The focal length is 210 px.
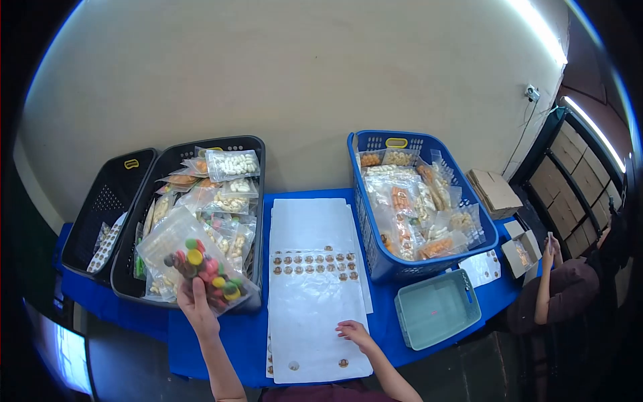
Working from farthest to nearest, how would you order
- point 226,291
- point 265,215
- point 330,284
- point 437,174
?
point 265,215 → point 437,174 → point 330,284 → point 226,291

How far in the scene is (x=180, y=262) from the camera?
0.685 feet

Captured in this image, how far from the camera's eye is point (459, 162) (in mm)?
1853

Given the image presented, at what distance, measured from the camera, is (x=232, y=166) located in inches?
22.17

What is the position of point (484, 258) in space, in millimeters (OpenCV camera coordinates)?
(825, 282, 799)

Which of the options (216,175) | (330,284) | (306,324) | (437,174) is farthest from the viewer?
(437,174)

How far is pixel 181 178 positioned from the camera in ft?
1.733

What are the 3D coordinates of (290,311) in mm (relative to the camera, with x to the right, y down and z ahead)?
(-116, 359, 613)

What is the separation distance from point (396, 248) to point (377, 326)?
30.4 centimetres

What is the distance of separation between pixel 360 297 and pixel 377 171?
48.8 centimetres

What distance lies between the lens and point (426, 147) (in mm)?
817

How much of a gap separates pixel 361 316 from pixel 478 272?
0.628 meters

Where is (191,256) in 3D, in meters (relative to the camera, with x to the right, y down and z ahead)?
(-0.169, 0.066, 0.215)

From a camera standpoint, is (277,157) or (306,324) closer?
(306,324)

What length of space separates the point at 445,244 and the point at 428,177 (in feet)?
1.162

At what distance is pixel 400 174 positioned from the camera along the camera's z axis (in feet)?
2.577

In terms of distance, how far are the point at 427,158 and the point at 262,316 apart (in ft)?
3.027

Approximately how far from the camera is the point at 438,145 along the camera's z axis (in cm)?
76.8

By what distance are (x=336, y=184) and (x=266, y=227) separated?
35.9 cm

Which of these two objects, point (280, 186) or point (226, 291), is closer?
point (226, 291)

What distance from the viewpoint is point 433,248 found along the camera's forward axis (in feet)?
1.834

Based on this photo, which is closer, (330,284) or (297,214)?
(330,284)

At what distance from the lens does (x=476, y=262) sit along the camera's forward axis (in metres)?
0.781
